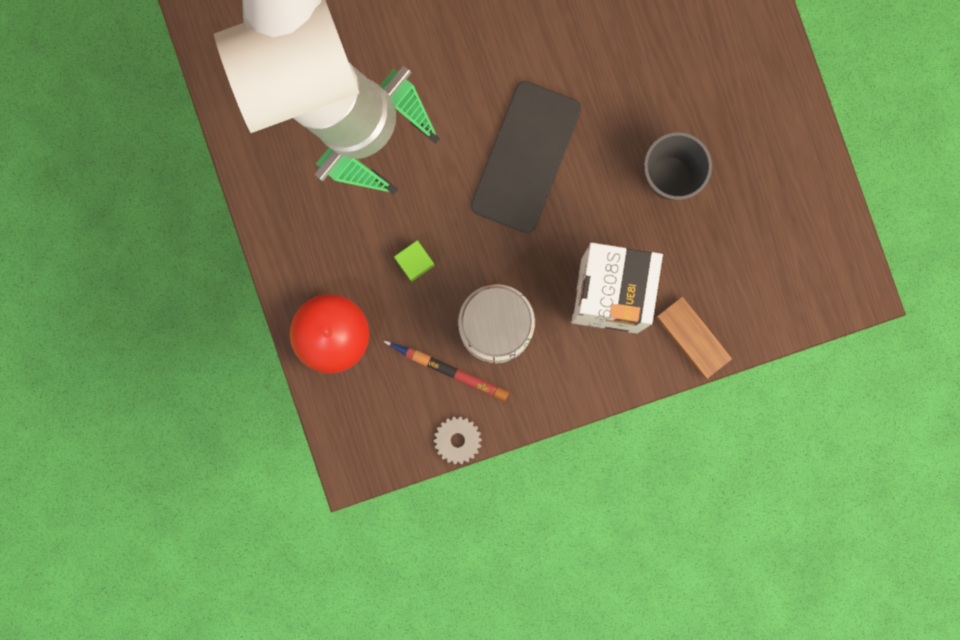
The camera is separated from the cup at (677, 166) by 2.33 m.
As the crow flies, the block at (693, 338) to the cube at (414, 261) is 0.31 m.
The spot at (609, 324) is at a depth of 2.25 m.
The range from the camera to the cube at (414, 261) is 2.30 m.
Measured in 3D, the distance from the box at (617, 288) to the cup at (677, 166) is 0.26 m.
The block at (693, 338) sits 2.30 m from the camera.
